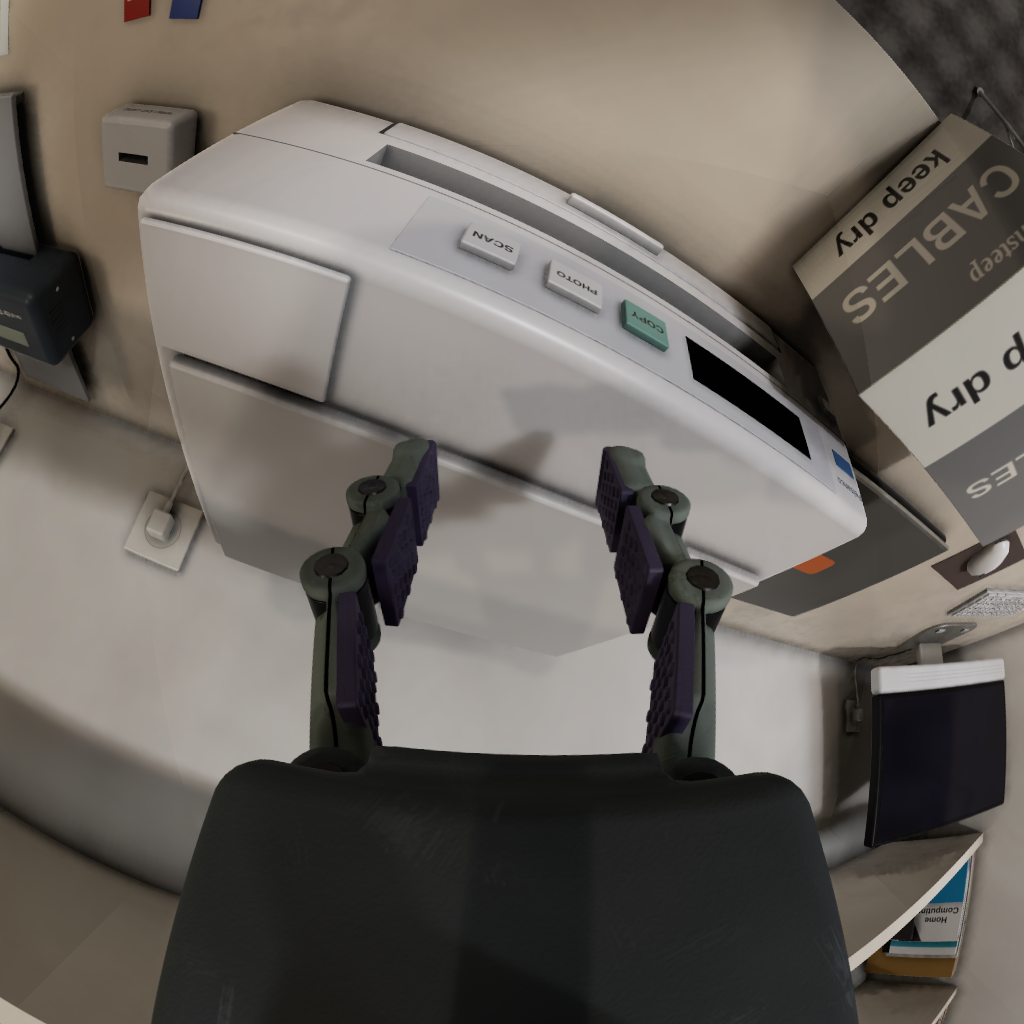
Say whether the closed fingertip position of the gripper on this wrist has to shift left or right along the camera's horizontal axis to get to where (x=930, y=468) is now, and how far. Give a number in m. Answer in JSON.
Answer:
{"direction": "right", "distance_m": 0.244}

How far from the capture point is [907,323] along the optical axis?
14.7 cm

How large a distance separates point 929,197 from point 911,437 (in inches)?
5.18

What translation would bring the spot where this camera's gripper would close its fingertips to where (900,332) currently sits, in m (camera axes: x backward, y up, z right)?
(-0.011, 0.078, 0.176)

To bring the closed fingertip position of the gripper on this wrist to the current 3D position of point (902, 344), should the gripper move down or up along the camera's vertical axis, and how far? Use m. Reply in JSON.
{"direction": "up", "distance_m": 0.072}

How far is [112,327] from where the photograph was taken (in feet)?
1.094

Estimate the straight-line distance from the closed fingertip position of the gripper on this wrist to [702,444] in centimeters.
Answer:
9.4

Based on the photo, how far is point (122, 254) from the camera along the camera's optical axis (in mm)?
260

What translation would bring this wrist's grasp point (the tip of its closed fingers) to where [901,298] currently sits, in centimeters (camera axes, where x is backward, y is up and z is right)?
(-1.1, 9.8, 18.3)

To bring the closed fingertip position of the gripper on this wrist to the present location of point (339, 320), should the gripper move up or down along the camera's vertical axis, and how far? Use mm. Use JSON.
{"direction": "up", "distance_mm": 64}

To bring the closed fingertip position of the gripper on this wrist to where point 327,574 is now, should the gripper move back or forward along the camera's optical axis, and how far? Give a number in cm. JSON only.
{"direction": "back", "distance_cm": 4.8}

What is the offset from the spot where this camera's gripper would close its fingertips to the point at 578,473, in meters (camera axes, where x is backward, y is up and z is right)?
(-0.076, 0.014, 0.029)

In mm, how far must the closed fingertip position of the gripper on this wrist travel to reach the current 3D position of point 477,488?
83

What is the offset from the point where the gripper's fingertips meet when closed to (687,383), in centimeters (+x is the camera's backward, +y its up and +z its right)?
(-3.5, 4.8, 6.9)

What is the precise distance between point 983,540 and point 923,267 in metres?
0.256

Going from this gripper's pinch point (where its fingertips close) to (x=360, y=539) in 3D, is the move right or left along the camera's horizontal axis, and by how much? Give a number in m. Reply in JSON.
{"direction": "left", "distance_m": 0.037}

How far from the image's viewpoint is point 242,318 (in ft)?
0.485

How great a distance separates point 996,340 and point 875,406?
75 millimetres

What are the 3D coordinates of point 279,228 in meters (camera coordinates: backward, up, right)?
(-0.123, 0.095, -0.078)

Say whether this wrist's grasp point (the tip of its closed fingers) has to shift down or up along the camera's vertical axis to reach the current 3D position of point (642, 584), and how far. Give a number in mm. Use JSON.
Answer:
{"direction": "down", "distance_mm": 20}
